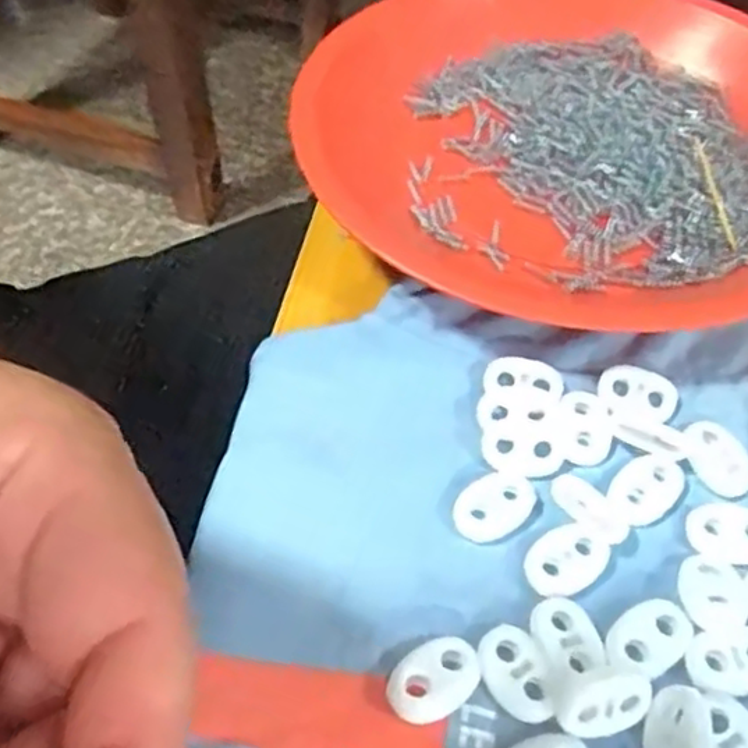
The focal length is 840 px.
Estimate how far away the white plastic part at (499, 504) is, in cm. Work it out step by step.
Endpoints: (452, 508), (534, 508)
True span ≈ 2.1 cm
Span in pixels = 534 − 452 = 82 px
Depth = focal length × true span / span in pixels = 840 × 2.1 / 82 = 21.5 cm
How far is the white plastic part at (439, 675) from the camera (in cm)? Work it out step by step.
Endpoints: (398, 717), (470, 645)
True span ≈ 2.3 cm
Span in pixels = √((470 − 398)² + (717 − 645)²) = 102 px
Depth = focal length × true span / span in pixels = 840 × 2.3 / 102 = 18.9 cm
